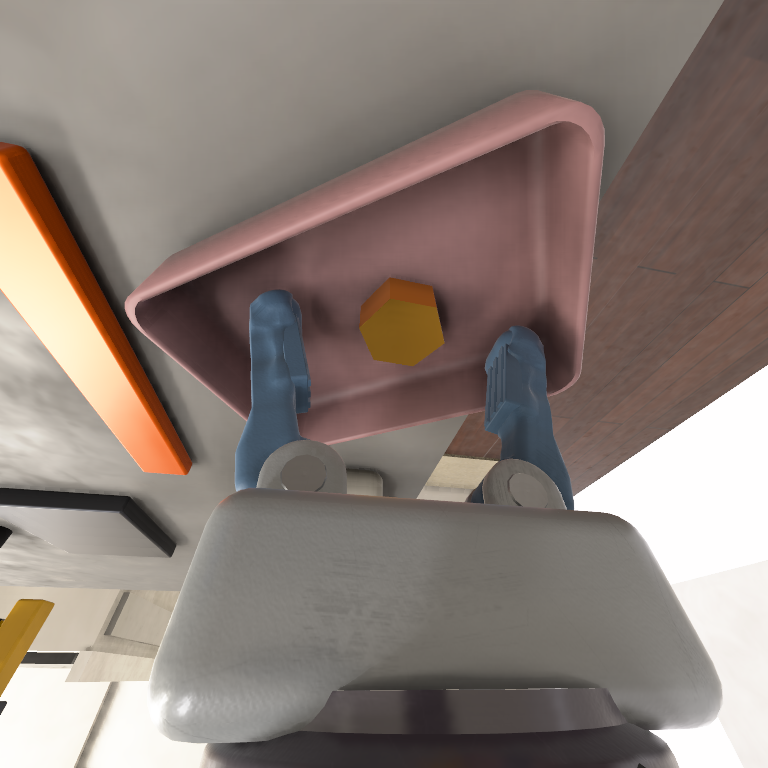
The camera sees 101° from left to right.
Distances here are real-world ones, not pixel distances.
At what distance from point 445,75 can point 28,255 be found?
0.135m

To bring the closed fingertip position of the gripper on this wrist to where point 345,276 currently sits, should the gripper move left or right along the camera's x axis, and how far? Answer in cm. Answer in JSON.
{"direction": "left", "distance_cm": 2.0}

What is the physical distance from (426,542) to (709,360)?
65.72 inches

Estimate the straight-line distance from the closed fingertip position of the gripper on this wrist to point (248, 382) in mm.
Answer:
69

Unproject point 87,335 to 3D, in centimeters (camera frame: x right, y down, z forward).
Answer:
(-11.6, -1.9, 12.3)

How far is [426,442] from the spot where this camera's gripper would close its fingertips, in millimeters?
98

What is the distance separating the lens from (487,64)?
0.249 ft

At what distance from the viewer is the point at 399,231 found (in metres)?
0.102

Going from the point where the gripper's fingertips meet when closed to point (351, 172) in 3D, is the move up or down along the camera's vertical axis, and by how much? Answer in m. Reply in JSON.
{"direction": "up", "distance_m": 0.038}

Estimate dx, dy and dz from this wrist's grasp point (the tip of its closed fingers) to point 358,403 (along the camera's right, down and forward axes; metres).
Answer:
(-0.018, 0.030, 0.031)

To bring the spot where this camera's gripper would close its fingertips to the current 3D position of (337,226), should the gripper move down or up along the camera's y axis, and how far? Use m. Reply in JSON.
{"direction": "up", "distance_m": 0.030}

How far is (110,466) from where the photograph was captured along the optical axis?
8.66 inches

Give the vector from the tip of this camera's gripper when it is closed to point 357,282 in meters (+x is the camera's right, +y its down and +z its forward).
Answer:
(-0.016, -0.017, -0.007)

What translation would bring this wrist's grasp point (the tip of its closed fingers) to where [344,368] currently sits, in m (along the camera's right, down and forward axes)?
(-0.025, 0.013, 0.025)

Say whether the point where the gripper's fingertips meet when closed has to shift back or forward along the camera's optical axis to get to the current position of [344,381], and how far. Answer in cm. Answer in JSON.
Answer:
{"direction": "forward", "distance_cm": 3.2}

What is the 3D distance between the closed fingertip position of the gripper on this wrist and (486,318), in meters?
0.036

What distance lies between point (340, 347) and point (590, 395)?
148.8cm

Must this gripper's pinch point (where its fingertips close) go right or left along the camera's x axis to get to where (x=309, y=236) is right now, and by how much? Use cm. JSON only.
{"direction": "left", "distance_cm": 3.0}

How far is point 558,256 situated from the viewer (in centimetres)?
9.6

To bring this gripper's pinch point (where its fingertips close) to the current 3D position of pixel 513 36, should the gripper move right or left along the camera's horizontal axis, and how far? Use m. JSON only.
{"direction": "right", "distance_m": 0.024}
